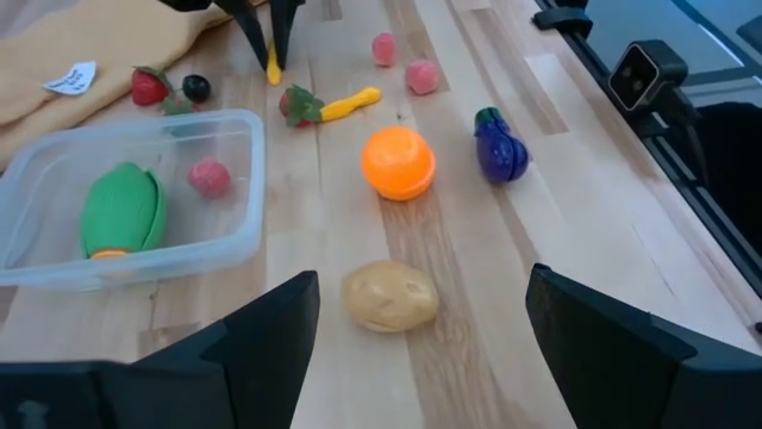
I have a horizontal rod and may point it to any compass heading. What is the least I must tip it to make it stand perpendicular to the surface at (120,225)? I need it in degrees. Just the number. 76
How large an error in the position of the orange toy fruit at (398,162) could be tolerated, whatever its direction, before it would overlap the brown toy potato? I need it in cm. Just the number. 6.0
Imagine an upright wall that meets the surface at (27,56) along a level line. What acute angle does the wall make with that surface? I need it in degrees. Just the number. 82
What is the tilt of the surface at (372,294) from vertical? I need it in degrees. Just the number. 76
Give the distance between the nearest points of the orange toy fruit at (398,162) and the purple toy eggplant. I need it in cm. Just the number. 3.8
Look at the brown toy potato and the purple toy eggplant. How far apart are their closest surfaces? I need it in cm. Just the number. 10.2
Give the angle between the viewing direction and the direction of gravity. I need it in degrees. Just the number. 34
